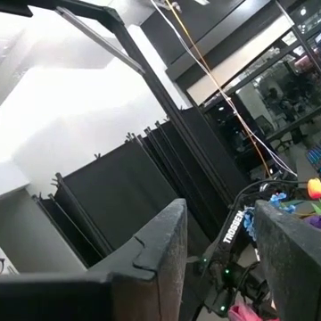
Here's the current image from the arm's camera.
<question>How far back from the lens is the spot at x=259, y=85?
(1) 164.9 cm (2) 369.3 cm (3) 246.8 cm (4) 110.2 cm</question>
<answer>2</answer>
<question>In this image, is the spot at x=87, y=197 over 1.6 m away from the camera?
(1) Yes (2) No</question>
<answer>1</answer>
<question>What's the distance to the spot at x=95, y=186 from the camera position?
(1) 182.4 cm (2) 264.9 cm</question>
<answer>2</answer>
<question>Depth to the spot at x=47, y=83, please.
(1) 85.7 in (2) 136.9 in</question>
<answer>2</answer>
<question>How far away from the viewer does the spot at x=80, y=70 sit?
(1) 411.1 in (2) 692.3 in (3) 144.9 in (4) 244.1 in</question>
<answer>3</answer>
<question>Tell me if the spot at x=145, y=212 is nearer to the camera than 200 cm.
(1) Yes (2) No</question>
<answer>2</answer>
